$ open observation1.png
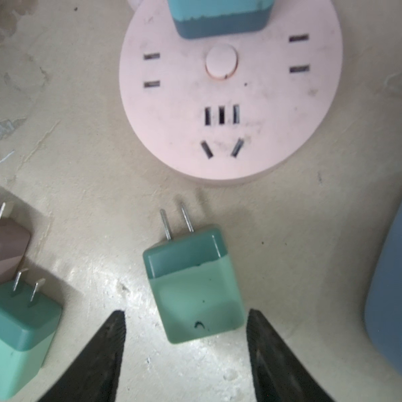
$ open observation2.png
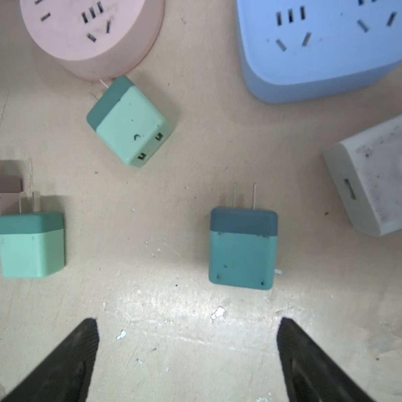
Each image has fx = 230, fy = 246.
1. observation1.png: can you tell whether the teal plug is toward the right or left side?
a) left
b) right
a)
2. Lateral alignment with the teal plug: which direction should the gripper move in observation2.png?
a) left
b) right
a)
